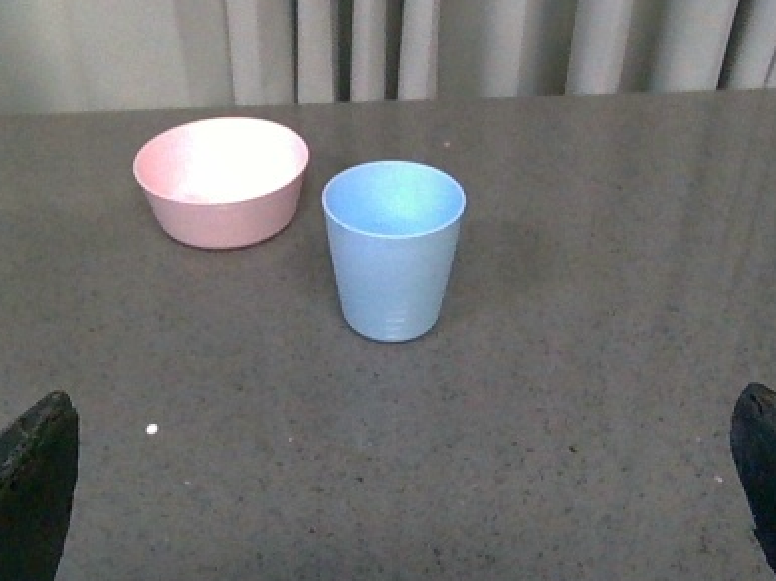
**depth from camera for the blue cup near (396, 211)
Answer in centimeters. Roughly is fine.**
47

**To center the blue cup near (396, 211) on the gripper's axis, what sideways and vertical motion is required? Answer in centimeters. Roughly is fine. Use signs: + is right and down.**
[3, 15]

